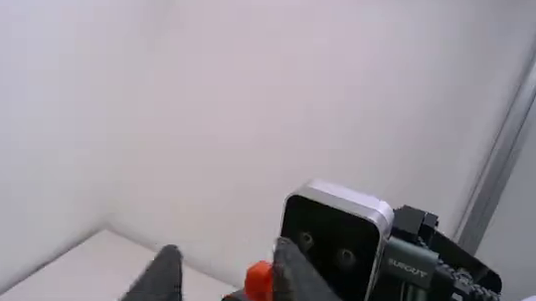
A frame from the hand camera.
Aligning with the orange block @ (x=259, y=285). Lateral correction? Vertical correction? Approximately 0.8 centimeters right and 0.8 centimeters down.
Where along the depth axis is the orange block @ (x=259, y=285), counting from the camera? The camera is 9.8 centimeters from the orange block @ (x=259, y=285).
